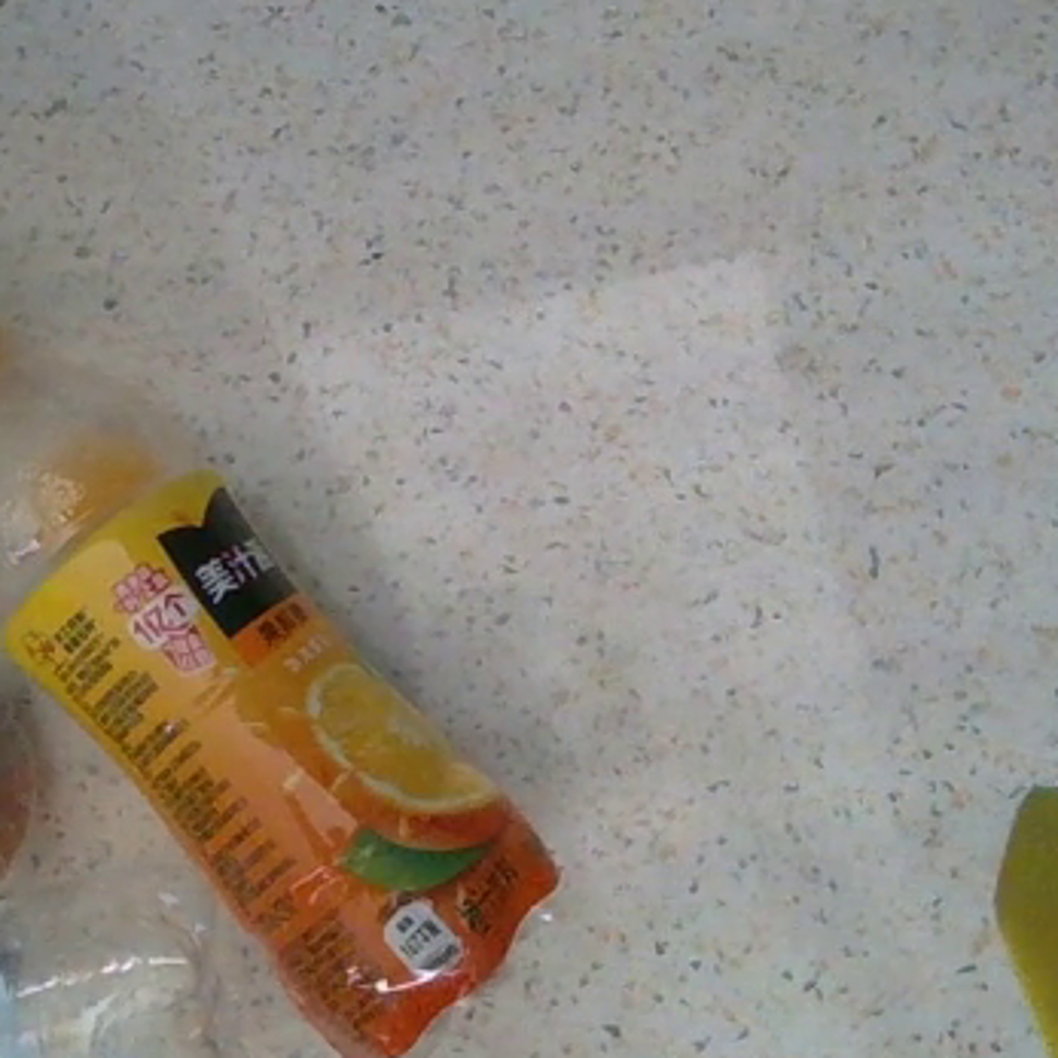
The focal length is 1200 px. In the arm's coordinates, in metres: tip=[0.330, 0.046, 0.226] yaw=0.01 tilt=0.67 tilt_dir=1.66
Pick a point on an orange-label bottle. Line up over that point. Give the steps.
Orange-label bottle: pixel (233, 733)
Spot straight below the gripper: (459, 717)
Error right in the image ≈ -0.046 m
Error up in the image ≈ -0.001 m
Image right, in the arm's axes = (cos(yaw), sin(yaw)) = (cos(0.01), sin(0.01)) = (1.000, 0.010)
Image up, in the arm's axes = (-sin(yaw), cos(yaw)) = (-0.010, 1.000)
Move = error right · image right + error up · image up = -0.046 · (1.000, 0.010) + (-0.001) · (-0.010, 1.000) = (-0.046, -0.001) m
Target = tip + move = (0.330, 0.046) + (-0.046, -0.001) = (0.284, 0.045) m
Distance to move = √((-0.046)² + (-0.001)²) = 0.046 m
Lined up already (within 0.02 m)? 0.046 ≥ 0.02, so no
